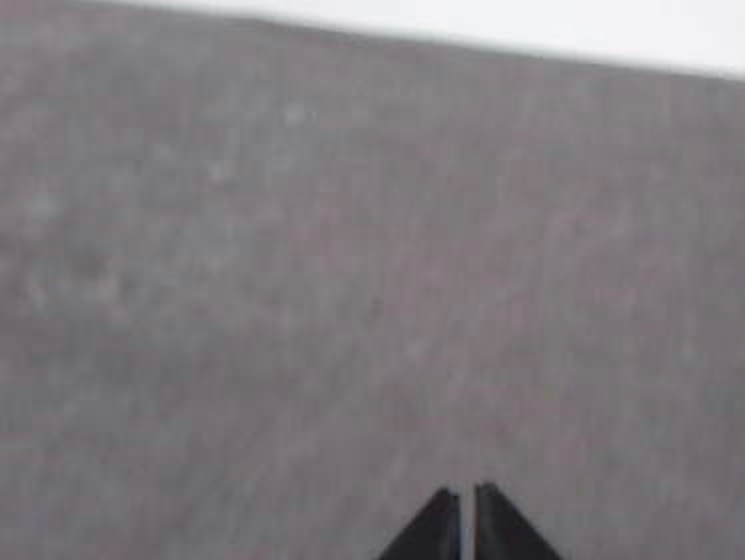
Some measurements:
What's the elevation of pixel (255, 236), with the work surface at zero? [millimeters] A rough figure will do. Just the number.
0

